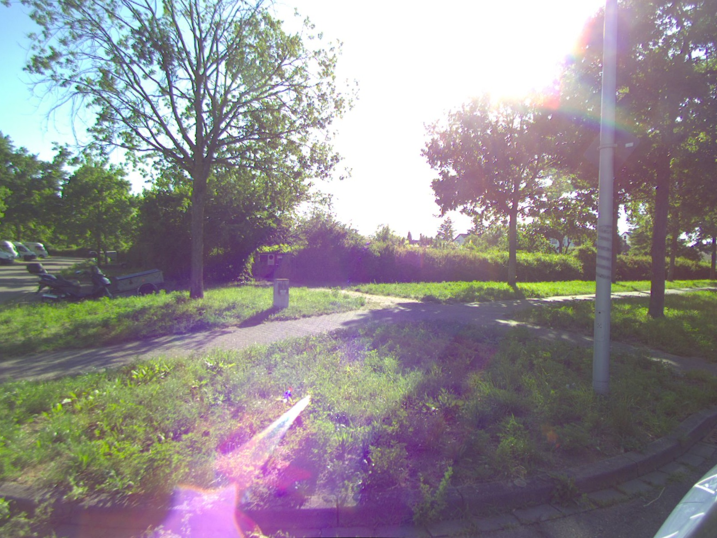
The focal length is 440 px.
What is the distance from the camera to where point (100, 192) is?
26400 millimetres

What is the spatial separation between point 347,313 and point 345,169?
478 centimetres

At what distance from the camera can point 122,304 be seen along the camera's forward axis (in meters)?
10.7

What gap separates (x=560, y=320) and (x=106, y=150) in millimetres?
11803

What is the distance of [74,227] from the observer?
25861mm

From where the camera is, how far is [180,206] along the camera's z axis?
13476 millimetres

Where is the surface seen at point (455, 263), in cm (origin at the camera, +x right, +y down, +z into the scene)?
(621, -35, 2857)

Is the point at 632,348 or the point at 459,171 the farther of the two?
the point at 459,171

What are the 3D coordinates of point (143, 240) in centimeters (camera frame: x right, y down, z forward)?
(-1031, -130, 2116)

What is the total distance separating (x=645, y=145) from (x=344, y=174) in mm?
7899

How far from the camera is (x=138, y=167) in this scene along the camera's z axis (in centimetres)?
1315

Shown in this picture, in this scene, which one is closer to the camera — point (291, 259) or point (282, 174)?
point (282, 174)

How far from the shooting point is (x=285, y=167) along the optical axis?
41.6ft

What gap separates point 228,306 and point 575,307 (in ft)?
30.3

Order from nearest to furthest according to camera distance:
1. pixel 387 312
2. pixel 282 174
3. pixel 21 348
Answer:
1. pixel 21 348
2. pixel 387 312
3. pixel 282 174

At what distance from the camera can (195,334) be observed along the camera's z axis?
26.5ft

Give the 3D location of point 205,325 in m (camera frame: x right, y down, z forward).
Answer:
(-2.99, 1.07, 8.68)

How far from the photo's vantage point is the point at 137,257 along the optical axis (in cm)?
3493

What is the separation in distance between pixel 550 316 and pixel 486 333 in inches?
131

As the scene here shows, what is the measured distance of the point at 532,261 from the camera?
31.9m

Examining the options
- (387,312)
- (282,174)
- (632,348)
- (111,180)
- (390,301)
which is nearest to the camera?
(632,348)

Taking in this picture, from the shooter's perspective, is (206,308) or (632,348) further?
(206,308)

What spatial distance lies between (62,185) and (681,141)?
29566 millimetres
